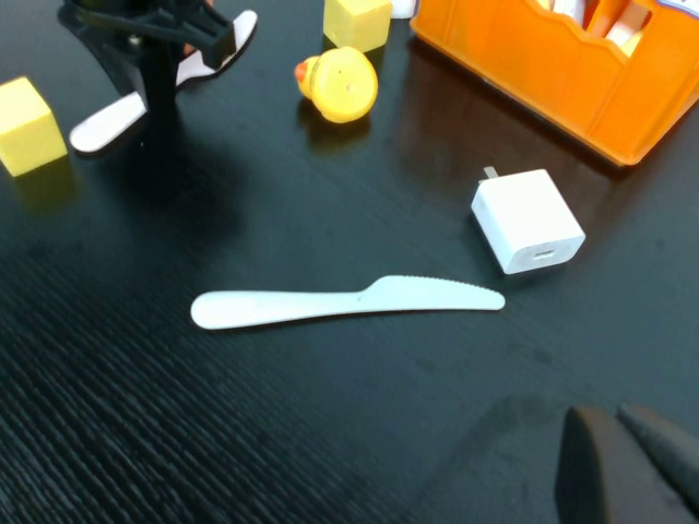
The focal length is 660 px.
Question: Is point 140,350 at less than 20 centimeters from the camera? Yes or no?
Answer: No

Question: Can you measure point 445,83 to the grey-blue knife at 346,305?
Answer: 20.6 centimeters

Question: Does point 410,418 lie farther from the camera than point 265,57? Yes or no?
Answer: No

Question: Of point 445,83 and the grey-blue knife at 346,305, which one is farther from the camera?
Answer: Point 445,83

Question: Work out how far point 369,118 is from the camera's viewpoint.
Answer: 45.9 centimeters

Question: Estimate how far from the lens point 71,105 is.
Answer: 43.7 centimeters

